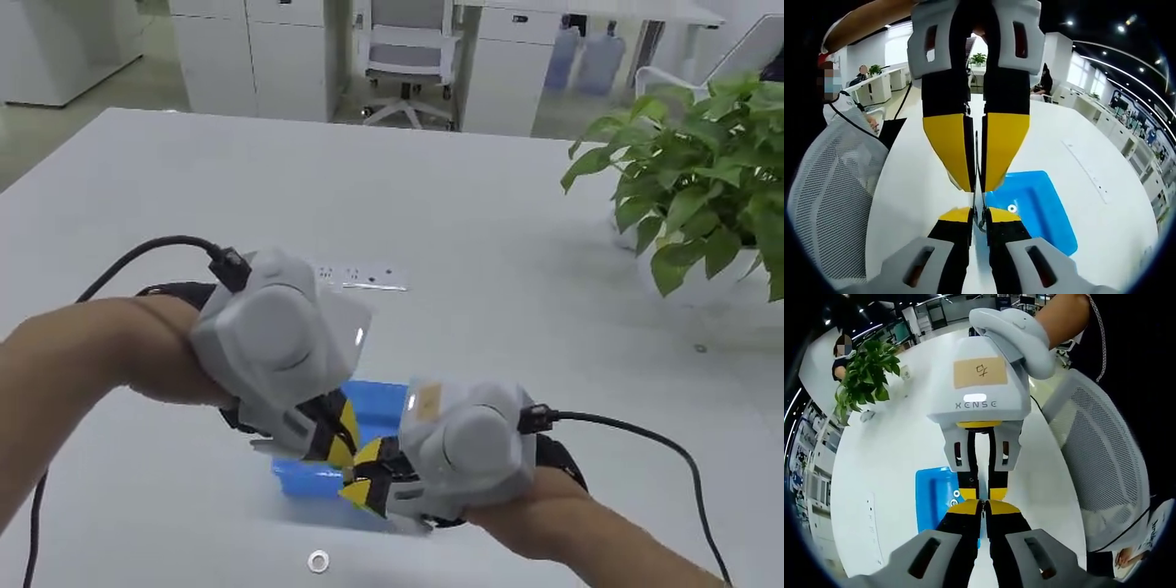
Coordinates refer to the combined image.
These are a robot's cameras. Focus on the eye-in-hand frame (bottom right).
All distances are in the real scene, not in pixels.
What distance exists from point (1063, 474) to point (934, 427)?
37.1 cm

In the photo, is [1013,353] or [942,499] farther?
[942,499]

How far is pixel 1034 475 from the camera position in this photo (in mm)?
264

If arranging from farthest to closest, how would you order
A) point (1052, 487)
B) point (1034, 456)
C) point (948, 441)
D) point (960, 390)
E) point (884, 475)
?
point (884, 475) > point (1034, 456) > point (1052, 487) > point (948, 441) > point (960, 390)

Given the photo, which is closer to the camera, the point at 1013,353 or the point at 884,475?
the point at 1013,353

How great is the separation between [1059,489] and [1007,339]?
0.963ft

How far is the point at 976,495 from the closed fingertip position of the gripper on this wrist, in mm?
33

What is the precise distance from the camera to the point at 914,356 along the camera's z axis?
802 millimetres

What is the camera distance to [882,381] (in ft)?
1.154

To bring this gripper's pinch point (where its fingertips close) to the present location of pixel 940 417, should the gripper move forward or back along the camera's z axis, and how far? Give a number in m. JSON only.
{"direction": "back", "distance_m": 0.053}

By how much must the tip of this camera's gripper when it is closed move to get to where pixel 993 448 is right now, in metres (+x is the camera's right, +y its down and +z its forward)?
(0.008, -0.051, 0.027)

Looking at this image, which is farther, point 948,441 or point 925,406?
point 925,406

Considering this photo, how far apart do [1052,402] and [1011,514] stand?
323mm

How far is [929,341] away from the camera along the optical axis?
97.5 centimetres

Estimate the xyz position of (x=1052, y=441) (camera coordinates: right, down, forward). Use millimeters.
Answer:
(180, -1, 298)

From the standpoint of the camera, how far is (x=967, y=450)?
137 mm

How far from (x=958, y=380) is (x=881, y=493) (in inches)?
16.68

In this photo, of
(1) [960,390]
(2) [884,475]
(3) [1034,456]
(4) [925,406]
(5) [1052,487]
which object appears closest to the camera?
(1) [960,390]

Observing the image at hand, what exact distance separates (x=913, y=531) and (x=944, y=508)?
0.384ft

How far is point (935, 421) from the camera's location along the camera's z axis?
2.57 inches

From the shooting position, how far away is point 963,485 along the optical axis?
0.476 ft

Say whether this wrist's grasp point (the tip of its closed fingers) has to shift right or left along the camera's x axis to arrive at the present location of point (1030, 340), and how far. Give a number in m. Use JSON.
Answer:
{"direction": "right", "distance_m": 0.021}

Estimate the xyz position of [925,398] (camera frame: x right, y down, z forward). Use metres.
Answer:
(-0.224, -0.171, 0.452)

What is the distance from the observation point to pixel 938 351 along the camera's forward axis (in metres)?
0.716

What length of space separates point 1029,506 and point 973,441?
19.6cm

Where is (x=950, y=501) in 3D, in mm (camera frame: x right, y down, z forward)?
(-70, 135, 258)

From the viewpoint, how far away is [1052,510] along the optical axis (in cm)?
21.9
